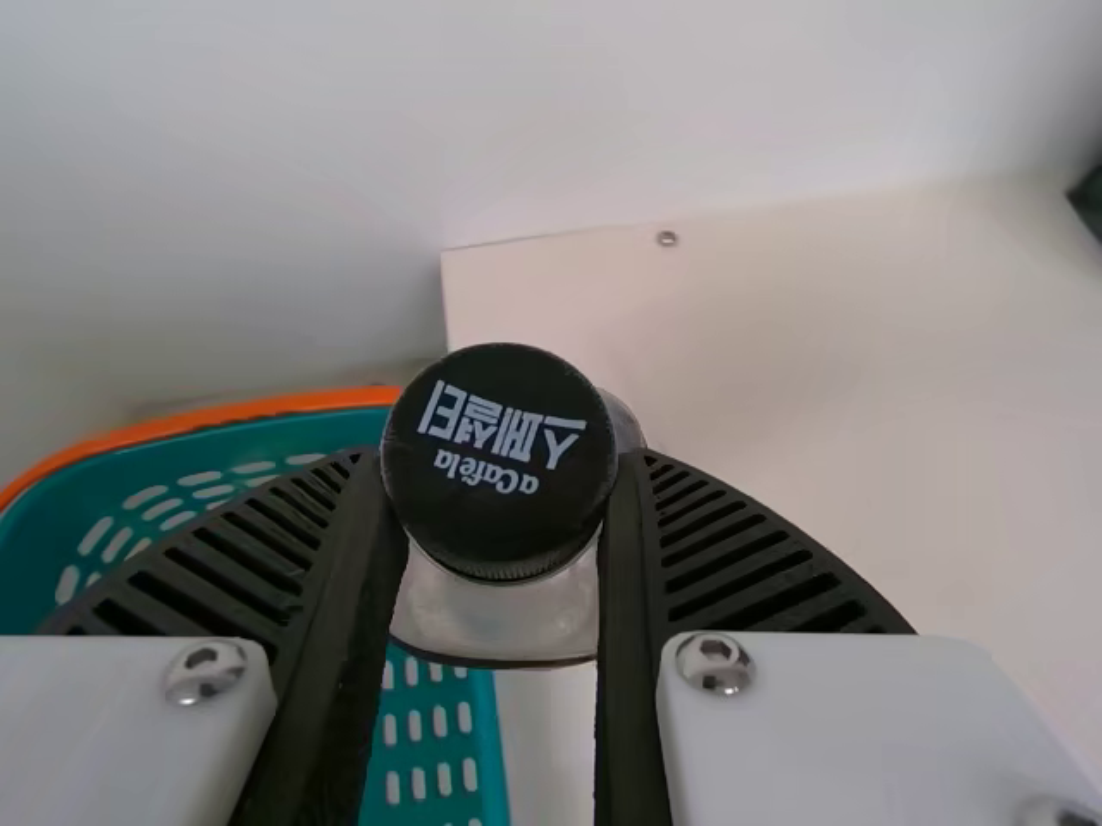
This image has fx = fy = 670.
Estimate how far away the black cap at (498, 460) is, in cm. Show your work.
True size: about 4.0 cm
Edges: (498, 345), (498, 580)
Apparent size = 580 - 345 = 235 px
Distance from the camera = focal length * true size / apparent size = 670 * 4.0 / 235 = 11.4 cm
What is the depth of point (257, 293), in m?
0.505
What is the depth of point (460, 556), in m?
0.106
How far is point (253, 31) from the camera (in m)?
0.344
